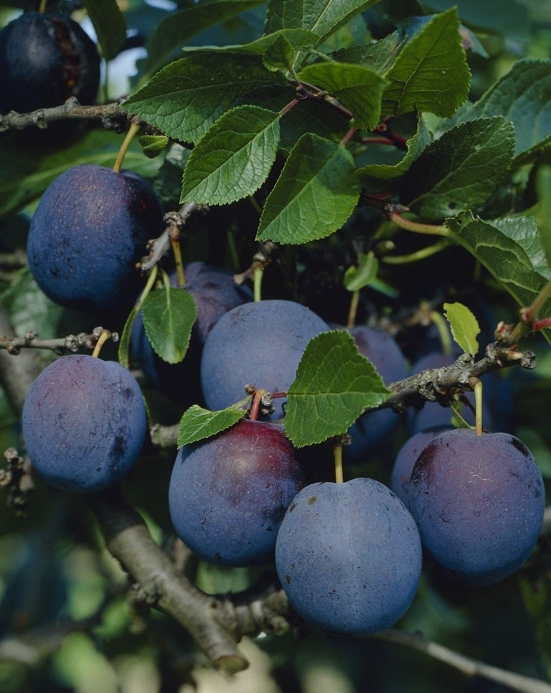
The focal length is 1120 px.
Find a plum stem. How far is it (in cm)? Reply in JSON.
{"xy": [477, 406], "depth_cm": 32.0}
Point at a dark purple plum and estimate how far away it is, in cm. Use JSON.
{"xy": [476, 503], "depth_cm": 31.1}
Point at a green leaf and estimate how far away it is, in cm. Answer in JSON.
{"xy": [197, 92], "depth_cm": 33.4}
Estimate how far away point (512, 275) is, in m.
0.324
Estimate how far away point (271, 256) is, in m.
0.373
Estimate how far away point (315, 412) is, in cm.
31.2
